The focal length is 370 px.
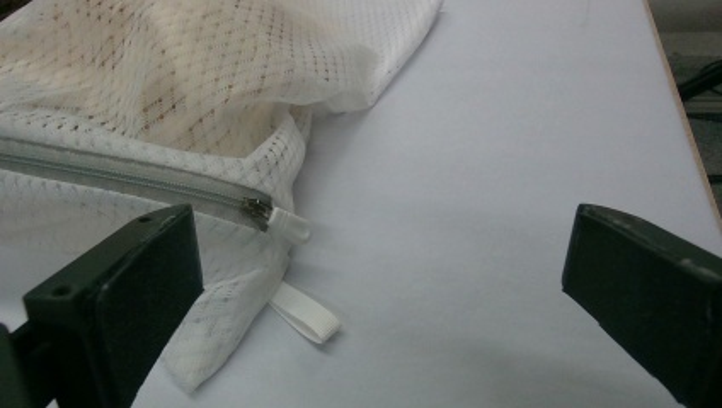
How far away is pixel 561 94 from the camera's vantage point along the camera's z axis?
0.668ft

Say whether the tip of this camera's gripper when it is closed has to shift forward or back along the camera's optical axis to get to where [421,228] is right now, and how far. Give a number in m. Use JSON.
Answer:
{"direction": "forward", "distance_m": 0.051}

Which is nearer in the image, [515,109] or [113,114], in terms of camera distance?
[113,114]

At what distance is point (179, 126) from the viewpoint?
16.3 cm

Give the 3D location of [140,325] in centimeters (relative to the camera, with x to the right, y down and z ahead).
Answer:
(-4.0, 2.2, 6.7)

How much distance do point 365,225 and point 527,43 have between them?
0.574 ft

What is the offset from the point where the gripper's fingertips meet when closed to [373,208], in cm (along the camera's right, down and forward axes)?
(-0.2, -0.4, 6.5)

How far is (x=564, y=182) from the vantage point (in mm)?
163

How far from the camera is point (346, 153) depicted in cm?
20.9

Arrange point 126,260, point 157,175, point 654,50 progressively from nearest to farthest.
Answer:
point 126,260
point 157,175
point 654,50

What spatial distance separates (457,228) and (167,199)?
11.6cm

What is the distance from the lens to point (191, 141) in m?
0.165

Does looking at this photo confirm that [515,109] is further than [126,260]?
Yes

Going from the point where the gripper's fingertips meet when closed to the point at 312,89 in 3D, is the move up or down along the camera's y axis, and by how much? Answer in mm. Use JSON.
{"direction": "up", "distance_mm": 65}

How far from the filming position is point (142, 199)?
0.139 metres

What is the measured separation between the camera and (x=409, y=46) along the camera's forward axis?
26.7 cm

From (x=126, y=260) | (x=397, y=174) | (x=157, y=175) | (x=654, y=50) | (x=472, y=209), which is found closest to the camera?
(x=126, y=260)

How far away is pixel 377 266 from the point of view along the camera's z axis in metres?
0.156

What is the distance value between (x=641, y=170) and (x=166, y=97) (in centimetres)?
20.9

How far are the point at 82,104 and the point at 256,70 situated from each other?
8.2 cm

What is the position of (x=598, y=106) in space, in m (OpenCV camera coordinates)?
(0.124, -0.051, 0.191)

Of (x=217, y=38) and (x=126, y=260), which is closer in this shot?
(x=126, y=260)

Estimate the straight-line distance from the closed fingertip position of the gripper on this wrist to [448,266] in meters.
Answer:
0.048

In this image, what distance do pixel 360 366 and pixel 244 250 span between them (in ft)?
0.208

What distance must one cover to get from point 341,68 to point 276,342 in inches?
5.85

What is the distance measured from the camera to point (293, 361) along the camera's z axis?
135 millimetres

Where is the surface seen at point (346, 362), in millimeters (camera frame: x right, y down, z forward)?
(-5, 56, 130)
